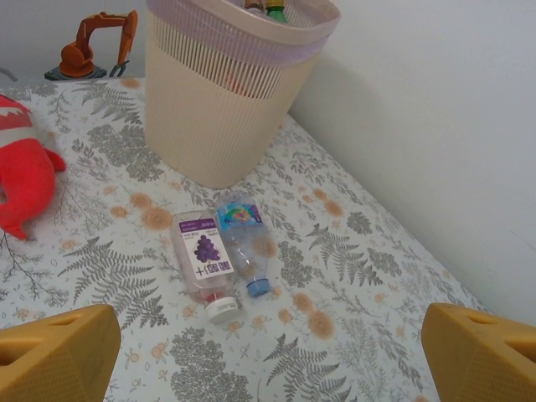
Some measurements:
Quick one: in the image, is the bin seen at 228,69 down or up from the grape-label bottle seen at 205,264?
Up.

In this gripper-camera shot, is the blue-capped bottle seen at 244,234 positioned within 6 inches of the fingertips, measured point to point? Yes or no?
No.

What's the sideways direction that gets the gripper in line with the bin seen at 228,69?
Left.

